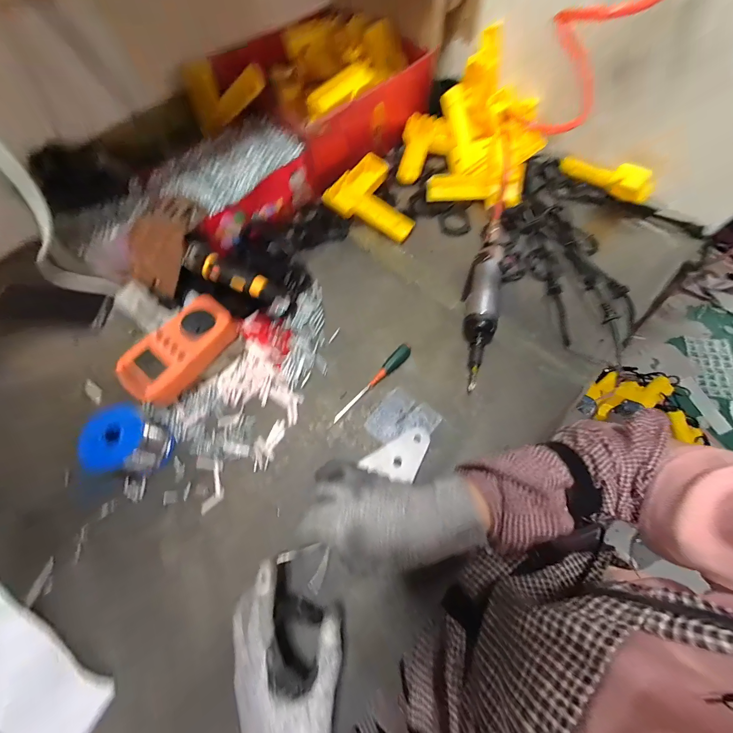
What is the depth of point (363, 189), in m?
0.503
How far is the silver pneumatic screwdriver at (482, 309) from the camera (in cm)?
42.1
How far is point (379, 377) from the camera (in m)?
0.392
